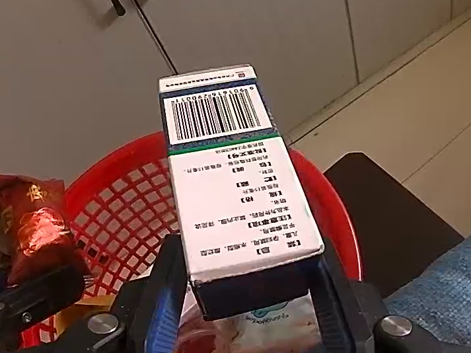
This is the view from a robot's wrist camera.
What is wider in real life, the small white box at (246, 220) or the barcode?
small white box

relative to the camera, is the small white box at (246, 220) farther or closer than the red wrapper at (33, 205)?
closer

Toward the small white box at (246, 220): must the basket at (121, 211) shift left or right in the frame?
right

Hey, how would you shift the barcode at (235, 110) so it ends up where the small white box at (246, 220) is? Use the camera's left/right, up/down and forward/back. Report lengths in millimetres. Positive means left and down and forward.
[-3, 31, -25]

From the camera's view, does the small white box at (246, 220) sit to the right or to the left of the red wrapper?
right

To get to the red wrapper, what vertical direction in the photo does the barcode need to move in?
down

